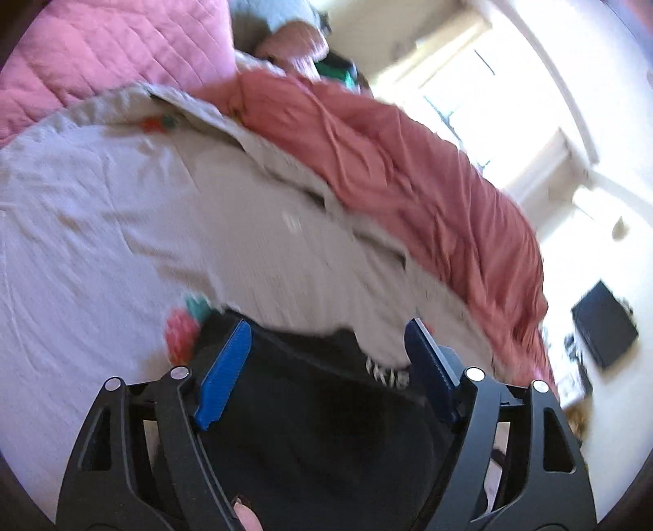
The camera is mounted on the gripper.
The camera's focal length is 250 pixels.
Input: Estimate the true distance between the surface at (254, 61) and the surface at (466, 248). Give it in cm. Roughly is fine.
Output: That's roughly 81 cm.
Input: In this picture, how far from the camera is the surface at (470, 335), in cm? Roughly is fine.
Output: The camera is 59 cm from the surface at (470, 335).
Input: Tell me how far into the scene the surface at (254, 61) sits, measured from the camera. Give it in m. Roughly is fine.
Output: 0.54 m, roughly.
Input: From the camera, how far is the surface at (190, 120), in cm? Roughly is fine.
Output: That's 29 cm.
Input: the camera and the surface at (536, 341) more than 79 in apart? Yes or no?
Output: no
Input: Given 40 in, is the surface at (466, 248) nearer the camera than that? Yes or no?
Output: yes
